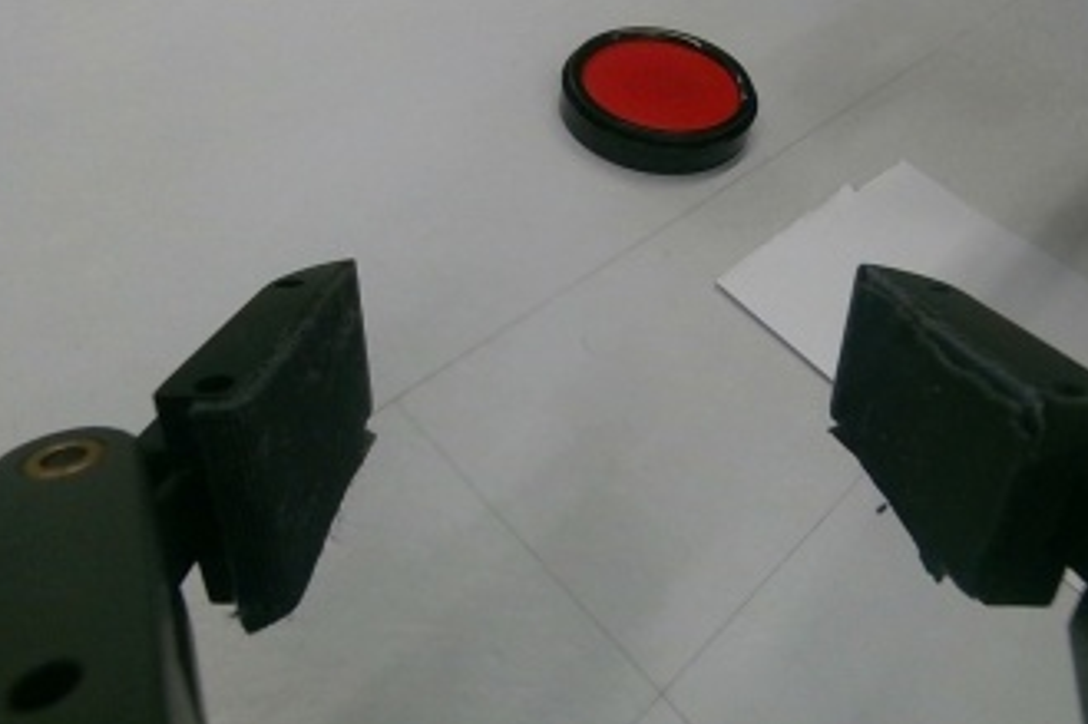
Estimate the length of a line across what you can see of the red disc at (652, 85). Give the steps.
True size ≈ 5.5 cm
Edge pixels: (586, 85), (739, 85)
Size in the image = 739 - 586 = 153 px
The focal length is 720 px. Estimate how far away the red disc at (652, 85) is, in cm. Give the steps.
Depth = focal length · true size / size in the image = 720 · 5.5 / 153 = 25.9 cm
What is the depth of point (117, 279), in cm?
19.4
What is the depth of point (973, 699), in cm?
15.2
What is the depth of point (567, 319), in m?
0.202
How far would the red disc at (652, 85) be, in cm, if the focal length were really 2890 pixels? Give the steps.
Depth = focal length · true size / size in the image = 2890 · 5.5 / 153 = 103.9 cm
